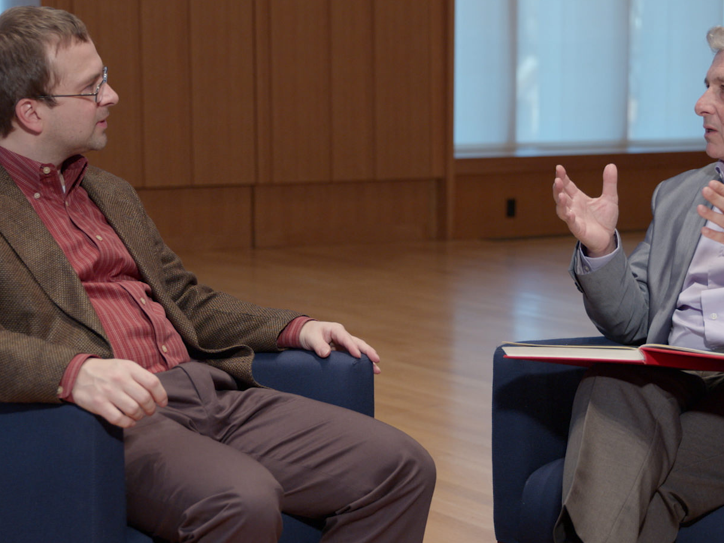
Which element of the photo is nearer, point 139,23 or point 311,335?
point 311,335

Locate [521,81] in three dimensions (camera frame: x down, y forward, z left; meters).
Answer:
(-1.40, 9.56, -1.17)

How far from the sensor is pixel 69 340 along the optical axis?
2.14m

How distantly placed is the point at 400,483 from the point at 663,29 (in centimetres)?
864

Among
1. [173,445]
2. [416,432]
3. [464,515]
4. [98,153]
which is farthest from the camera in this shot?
[98,153]

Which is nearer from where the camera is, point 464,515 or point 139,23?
point 464,515

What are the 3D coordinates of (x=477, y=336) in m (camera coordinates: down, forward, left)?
(0.28, 5.62, -0.50)

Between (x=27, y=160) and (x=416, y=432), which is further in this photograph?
(x=416, y=432)

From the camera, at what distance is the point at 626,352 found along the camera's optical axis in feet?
6.99

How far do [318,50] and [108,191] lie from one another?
651 cm

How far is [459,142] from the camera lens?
9458 millimetres

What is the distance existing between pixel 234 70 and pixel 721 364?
6695 millimetres

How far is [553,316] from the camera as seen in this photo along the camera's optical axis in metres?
6.02

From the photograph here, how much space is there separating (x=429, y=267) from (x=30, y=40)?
567 centimetres

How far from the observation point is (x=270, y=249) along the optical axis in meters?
8.74

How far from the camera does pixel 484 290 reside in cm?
690

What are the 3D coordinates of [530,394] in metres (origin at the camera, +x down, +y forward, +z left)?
(0.22, 2.36, -0.31)

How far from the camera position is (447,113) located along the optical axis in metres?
9.29

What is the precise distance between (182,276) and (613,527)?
97 cm

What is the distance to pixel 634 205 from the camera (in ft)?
33.2

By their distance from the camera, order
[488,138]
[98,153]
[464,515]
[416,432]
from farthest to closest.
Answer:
[488,138], [98,153], [416,432], [464,515]

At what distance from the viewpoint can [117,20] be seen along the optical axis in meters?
8.09

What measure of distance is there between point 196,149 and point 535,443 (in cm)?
632
